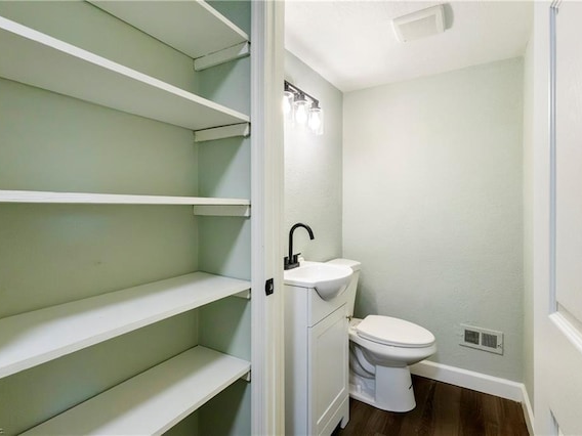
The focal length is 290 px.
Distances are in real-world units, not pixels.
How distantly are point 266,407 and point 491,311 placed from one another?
171cm

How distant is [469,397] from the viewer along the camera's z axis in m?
1.92

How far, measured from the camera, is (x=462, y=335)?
2042mm

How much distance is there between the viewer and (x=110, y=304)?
0.86 metres

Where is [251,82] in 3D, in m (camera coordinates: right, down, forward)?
(-0.14, -0.49, 1.04)

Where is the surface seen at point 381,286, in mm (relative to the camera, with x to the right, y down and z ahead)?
(735, 551, 2315)

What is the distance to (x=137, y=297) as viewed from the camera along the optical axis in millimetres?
920

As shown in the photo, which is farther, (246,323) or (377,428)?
(377,428)

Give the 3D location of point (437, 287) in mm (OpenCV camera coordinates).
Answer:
(1085, 514, 2117)

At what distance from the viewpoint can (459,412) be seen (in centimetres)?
177

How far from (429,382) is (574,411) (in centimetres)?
191

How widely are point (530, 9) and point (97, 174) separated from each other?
2.05 metres

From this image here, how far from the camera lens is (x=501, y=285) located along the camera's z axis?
192 centimetres

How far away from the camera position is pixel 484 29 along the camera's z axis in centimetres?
158

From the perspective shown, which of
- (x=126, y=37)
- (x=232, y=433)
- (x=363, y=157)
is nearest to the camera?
(x=126, y=37)

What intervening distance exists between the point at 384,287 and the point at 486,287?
688 millimetres

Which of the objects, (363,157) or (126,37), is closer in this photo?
(126,37)

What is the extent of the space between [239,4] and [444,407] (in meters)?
2.45

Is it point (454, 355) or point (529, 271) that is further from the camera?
point (454, 355)

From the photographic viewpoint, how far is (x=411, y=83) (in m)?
2.18

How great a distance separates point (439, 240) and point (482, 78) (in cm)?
116

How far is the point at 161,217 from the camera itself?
110 cm

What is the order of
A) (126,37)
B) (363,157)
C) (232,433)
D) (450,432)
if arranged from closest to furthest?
(126,37)
(232,433)
(450,432)
(363,157)
